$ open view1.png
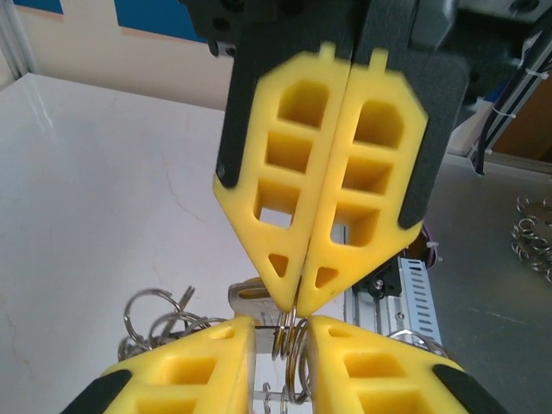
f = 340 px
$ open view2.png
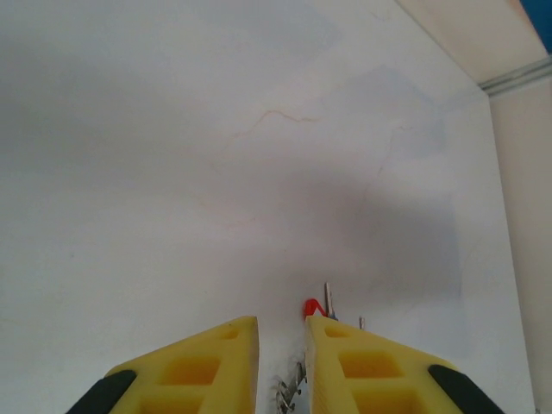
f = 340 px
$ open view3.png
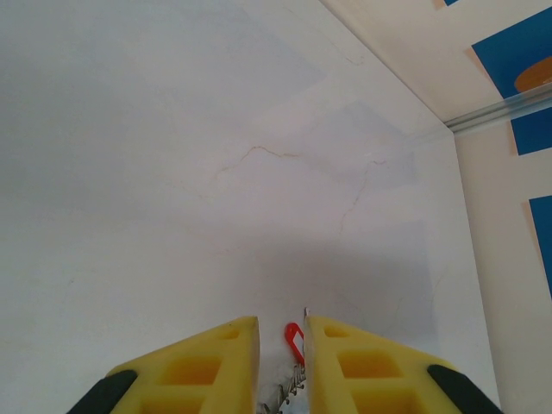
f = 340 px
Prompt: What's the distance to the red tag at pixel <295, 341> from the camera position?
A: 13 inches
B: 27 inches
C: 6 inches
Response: A

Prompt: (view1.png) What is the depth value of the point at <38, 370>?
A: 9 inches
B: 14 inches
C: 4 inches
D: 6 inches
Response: B

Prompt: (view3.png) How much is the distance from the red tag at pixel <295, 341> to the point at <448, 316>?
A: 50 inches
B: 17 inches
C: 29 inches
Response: B

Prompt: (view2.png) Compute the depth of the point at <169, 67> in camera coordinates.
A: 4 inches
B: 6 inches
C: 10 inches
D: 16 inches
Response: C

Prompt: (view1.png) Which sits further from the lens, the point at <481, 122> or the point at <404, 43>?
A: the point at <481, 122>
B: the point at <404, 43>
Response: A

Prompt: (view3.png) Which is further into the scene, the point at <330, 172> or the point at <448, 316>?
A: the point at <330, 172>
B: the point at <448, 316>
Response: B

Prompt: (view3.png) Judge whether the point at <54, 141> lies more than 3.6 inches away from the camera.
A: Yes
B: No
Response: A

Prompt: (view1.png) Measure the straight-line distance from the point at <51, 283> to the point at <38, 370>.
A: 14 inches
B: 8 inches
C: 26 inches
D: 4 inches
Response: D

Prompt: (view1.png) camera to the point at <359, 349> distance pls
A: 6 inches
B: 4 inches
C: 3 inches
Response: C

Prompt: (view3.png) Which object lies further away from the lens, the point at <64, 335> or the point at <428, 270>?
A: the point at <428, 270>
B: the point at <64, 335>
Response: A

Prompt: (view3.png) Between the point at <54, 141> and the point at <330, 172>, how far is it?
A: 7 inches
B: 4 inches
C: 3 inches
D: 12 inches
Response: D

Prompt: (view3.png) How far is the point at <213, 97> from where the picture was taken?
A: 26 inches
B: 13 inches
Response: B

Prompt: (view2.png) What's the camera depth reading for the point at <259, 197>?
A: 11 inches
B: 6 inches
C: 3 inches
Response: A

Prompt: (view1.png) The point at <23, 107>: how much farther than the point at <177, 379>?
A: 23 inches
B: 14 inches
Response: A

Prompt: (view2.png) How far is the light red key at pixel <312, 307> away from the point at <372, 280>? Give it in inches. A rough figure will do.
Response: 4 inches

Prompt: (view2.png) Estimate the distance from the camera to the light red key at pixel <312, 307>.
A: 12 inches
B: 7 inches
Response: A

